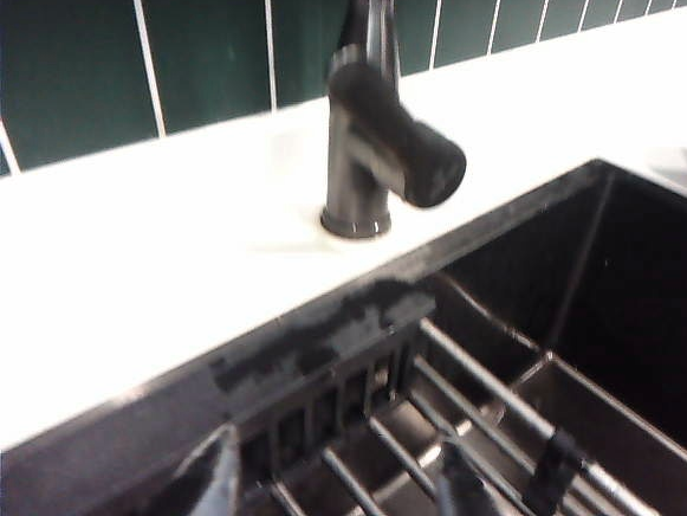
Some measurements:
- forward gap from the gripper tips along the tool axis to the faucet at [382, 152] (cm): 19.1
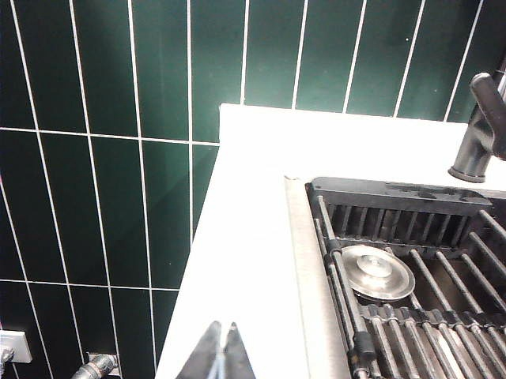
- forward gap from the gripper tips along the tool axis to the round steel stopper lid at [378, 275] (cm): 22.1
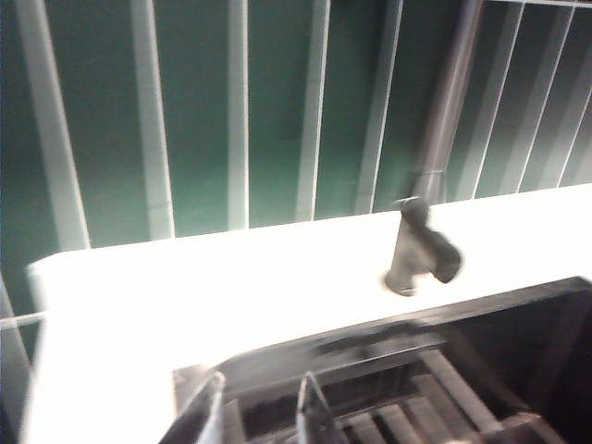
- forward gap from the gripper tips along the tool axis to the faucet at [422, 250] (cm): 28.1
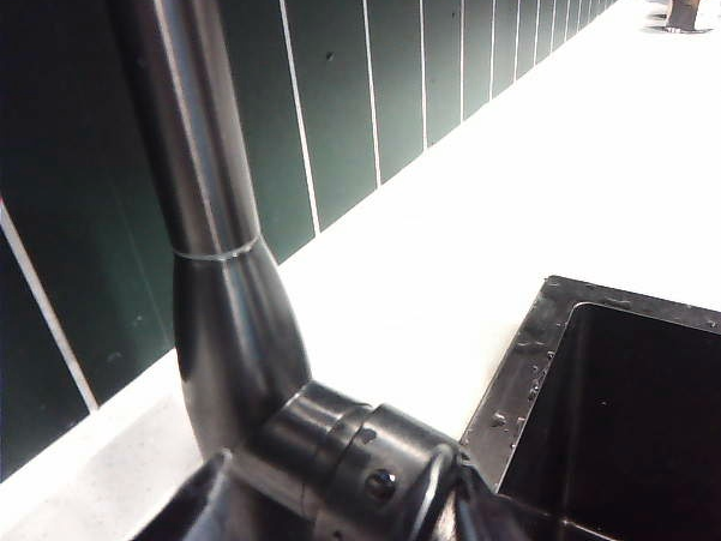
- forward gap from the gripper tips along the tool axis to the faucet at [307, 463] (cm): 4.7
